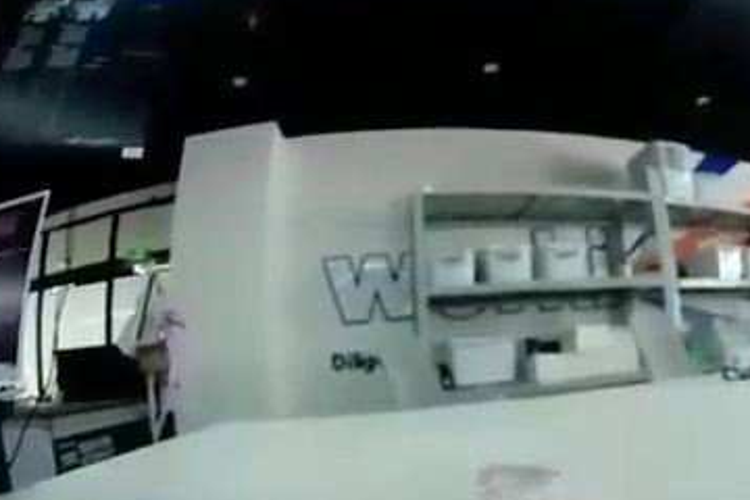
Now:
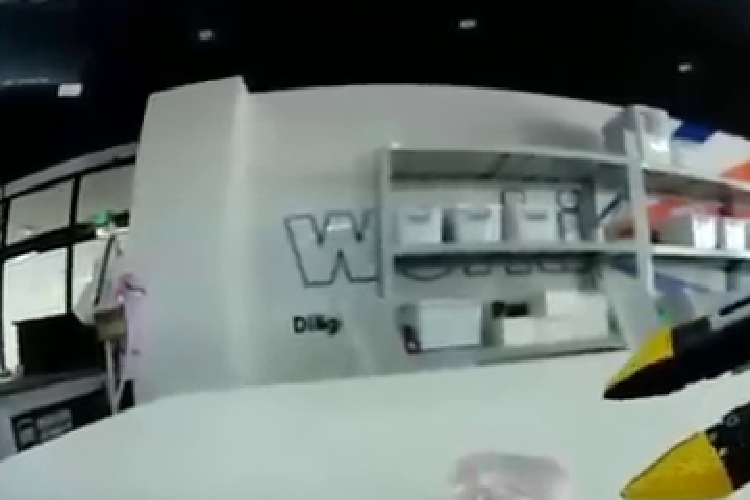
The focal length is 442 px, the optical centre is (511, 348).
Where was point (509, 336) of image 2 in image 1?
[542, 372]
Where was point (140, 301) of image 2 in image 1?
[181, 336]
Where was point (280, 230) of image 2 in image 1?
[317, 270]
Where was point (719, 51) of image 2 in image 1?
[735, 80]
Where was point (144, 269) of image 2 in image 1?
[185, 306]
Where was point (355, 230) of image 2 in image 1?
[390, 270]
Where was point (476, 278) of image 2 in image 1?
[508, 316]
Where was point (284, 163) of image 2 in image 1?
[320, 206]
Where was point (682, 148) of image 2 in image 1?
[704, 182]
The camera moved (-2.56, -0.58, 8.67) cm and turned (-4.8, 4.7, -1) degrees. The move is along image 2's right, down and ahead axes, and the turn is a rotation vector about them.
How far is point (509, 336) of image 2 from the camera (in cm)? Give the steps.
Match in image 1: (542, 372)
Lens distortion: small
Without the rotation = (542, 372) rotated by (4.8, -4.7, 1) degrees = (506, 335)
Shift in x = 506 - 509 = -3 px, too small to triangulate
Depth by eye ≈ 285.0 cm
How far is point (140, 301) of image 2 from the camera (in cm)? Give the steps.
Match in image 1: (181, 336)
Lens distortion: too large to triangulate
Depth by eye ≈ 225.8 cm
